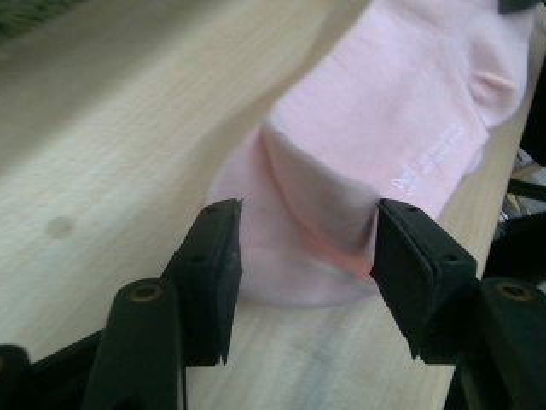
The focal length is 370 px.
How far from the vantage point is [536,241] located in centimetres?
36.5

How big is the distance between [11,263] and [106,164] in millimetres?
36

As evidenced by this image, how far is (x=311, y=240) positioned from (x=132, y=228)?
0.055m

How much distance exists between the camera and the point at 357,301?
14.2 centimetres

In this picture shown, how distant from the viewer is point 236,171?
116 millimetres

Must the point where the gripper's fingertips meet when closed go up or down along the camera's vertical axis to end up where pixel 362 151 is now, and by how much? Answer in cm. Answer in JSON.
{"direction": "up", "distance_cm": 2.8}

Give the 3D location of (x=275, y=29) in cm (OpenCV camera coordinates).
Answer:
(0.1, -7.6, 15.9)

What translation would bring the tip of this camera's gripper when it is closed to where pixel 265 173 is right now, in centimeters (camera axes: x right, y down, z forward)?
(-1.2, -1.7, 0.4)

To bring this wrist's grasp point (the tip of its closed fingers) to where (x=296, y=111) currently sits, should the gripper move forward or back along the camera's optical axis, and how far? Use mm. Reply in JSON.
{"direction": "forward", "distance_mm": 22}

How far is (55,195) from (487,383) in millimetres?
111

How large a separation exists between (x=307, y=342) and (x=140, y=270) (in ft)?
0.202

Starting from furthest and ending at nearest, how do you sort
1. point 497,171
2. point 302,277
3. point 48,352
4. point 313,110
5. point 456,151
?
point 497,171 → point 456,151 → point 313,110 → point 302,277 → point 48,352

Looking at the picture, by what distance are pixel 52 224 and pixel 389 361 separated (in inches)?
4.97

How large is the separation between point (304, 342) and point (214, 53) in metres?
0.111

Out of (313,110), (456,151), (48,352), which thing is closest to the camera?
(48,352)

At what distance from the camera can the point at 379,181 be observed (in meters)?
0.142

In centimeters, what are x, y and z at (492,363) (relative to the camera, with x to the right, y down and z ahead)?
(3.8, 2.8, 6.4)

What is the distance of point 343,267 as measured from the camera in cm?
11.8

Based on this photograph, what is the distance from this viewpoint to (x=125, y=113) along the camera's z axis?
0.388ft

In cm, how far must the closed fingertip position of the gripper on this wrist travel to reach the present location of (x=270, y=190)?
1.6

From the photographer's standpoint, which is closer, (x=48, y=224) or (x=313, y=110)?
(x=48, y=224)

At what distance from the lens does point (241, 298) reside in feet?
0.368

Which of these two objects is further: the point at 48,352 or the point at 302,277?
the point at 302,277

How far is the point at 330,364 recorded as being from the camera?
5.11 inches

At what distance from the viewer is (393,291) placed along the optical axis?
0.088 meters

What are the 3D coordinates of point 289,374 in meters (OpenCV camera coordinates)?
(0.005, 0.056, 0.121)

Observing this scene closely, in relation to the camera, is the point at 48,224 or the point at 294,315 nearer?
the point at 48,224
